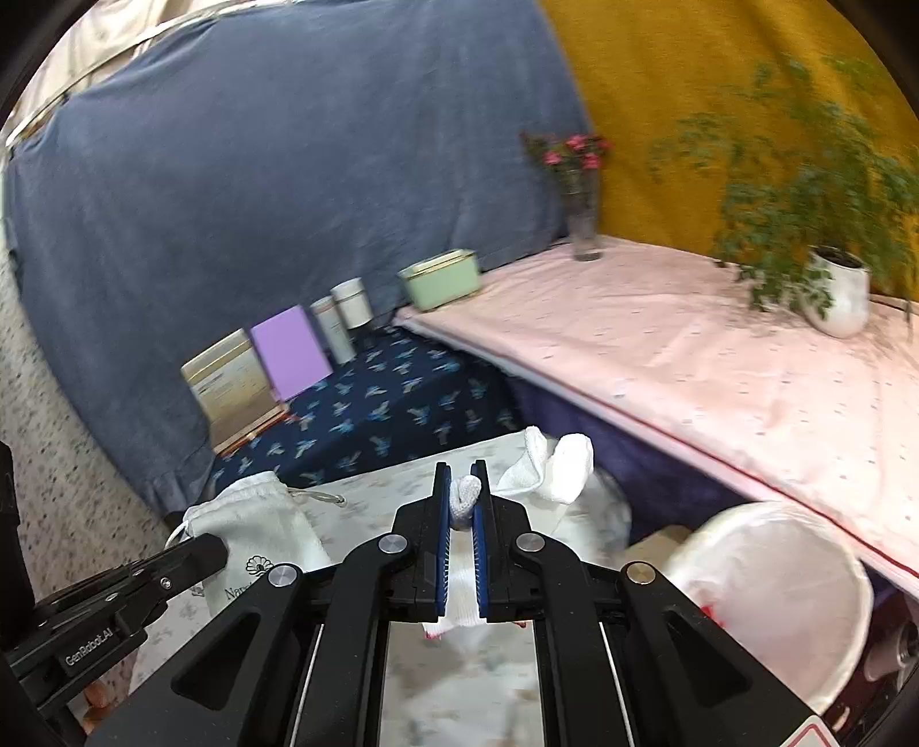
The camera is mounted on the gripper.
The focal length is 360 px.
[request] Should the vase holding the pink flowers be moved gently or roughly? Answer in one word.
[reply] Gently
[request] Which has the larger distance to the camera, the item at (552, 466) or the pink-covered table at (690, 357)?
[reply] The pink-covered table.
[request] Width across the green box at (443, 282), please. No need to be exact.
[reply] ~13 cm.
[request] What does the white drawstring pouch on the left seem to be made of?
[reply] It seems to be made of soft woven cloth.
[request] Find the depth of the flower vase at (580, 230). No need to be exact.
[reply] ~96 cm.
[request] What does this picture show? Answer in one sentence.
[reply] A black gripper holds a piece of whitish fabric over a pale patterned surface, with a cloth pouch, a lined bin, a pink-covered table with plants, and blue and yellow drapes around it.
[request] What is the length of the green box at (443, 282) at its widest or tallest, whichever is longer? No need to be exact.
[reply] ~20 cm.
